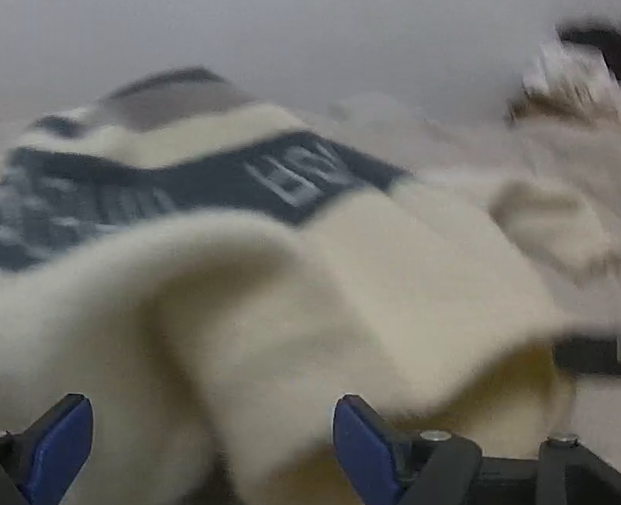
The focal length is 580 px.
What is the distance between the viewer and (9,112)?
0.637 m

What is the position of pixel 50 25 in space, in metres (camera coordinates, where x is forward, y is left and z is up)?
(1.107, 0.548, 0.506)

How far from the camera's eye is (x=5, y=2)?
107.9cm

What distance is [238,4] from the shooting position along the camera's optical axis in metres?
1.106

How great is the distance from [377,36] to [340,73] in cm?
11.1

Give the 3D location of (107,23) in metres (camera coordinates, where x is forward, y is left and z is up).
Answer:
(1.114, 0.415, 0.493)

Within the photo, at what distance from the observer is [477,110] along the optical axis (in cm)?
124.1

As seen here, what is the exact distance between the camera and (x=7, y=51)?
1132 millimetres

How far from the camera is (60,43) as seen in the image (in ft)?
3.703

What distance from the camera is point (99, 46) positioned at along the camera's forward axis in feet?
3.729

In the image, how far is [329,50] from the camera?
1161 mm

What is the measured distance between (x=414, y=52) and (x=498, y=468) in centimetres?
118.7

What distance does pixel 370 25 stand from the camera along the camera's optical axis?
1.140 m

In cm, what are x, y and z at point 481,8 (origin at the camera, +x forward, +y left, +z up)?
(113.3, -38.1, 51.5)
